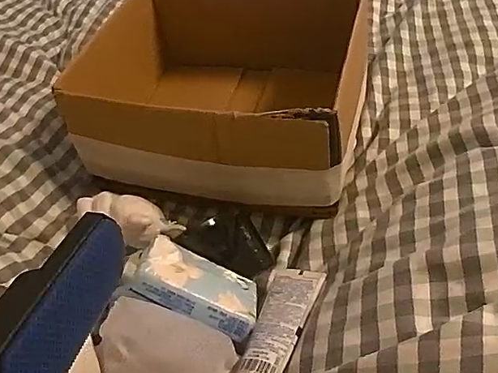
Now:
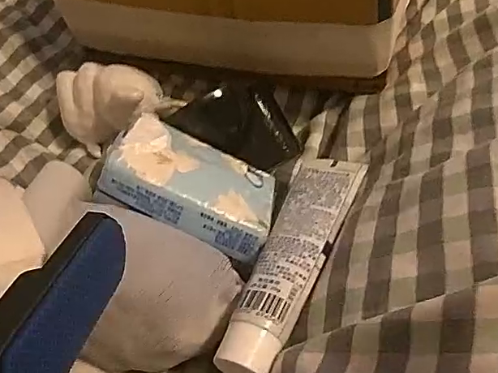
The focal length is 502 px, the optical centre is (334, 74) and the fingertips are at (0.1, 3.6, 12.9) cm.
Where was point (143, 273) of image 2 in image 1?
[167, 345]
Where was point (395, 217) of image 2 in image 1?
[345, 307]
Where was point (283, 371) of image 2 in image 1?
out of view
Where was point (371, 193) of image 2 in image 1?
[329, 292]
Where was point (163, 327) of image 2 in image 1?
out of view
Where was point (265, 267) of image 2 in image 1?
[256, 343]
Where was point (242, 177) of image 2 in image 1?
[233, 282]
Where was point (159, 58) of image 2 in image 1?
[159, 189]
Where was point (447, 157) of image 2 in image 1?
[380, 266]
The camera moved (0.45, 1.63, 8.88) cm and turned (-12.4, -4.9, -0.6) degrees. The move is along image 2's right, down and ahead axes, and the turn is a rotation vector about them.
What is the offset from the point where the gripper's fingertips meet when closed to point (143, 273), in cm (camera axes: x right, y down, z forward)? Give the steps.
Same point in image 1: (167, 345)
Lens distortion: too large to triangulate
Estimated depth ≈ 15.9 cm
Right of the camera ≈ -6.8 cm
Down from the camera ≈ 7.1 cm
Offset = (right, down, depth) - fingertips = (-6.8, 7.1, 15.9) - (0.1, 3.6, 12.9) = (-6.9, 3.5, 3.0) cm
Is that point where the fingertips would close? no
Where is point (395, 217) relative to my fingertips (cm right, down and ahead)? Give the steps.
Same point in image 1: (345, 307)
Lens distortion: too large to triangulate
Estimated depth ≈ 18.1 cm
Right of the camera ≈ 2.3 cm
Down from the camera ≈ 5.4 cm
Offset = (right, down, depth) - fingertips = (2.3, 5.4, 18.1) - (0.1, 3.6, 12.9) = (2.2, 1.8, 5.2) cm
Is that point where the fingertips would close? no
